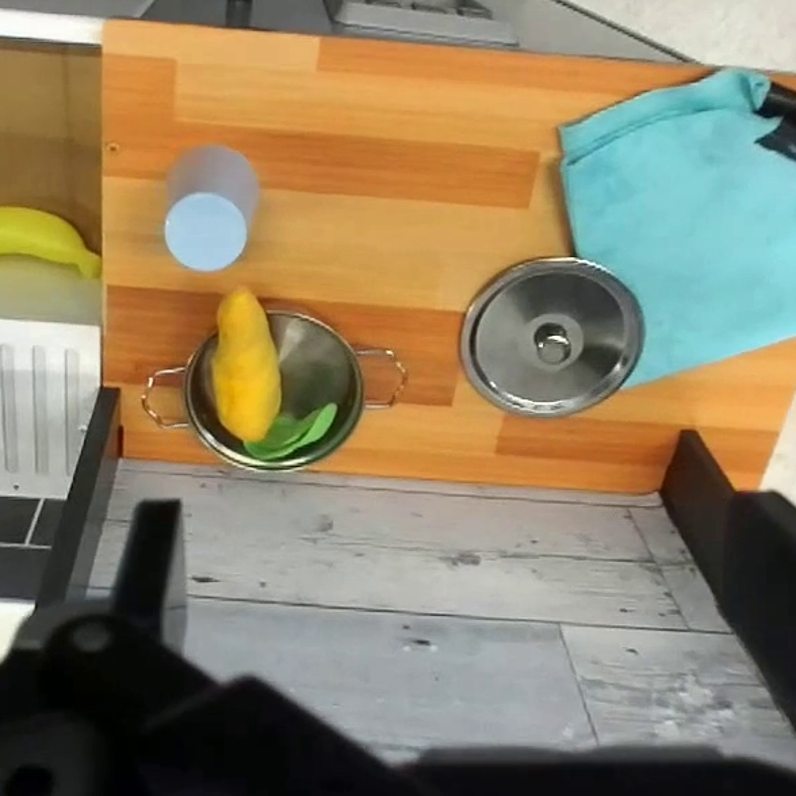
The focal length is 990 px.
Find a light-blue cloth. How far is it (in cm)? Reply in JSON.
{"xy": [743, 247], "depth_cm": 50.7}
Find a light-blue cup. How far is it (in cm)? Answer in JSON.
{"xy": [214, 182], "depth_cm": 46.6}
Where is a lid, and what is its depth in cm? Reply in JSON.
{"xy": [551, 341], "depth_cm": 54.8}
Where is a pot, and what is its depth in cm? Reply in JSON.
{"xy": [317, 358], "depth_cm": 55.0}
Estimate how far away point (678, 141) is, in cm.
49.0
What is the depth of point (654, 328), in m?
0.54
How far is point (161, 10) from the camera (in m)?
0.53
